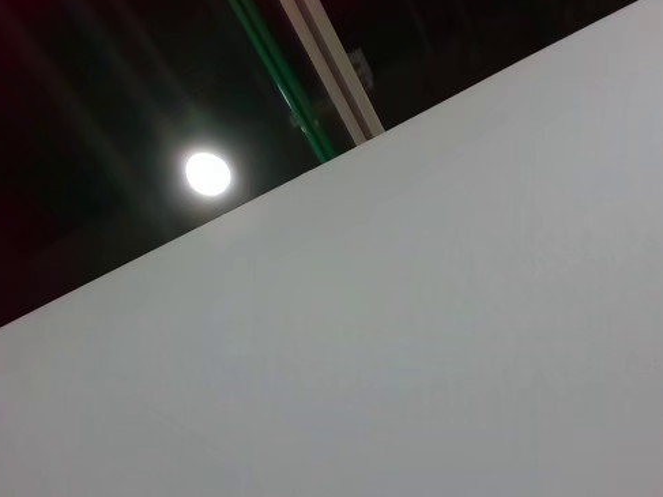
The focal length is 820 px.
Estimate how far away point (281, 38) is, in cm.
332.5
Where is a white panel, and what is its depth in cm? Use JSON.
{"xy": [419, 414], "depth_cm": 72.3}
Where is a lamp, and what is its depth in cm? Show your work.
Location: (208, 173)
Endpoints: (185, 174), (230, 174)
Span in pixels = 230 − 185 = 45 px
Physical span ≈ 20.7 cm
Depth = focal length × physical span / span in pixels = 820 × 20.7 / 45 = 377.2 cm
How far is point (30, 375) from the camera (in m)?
1.167
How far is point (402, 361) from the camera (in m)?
0.797
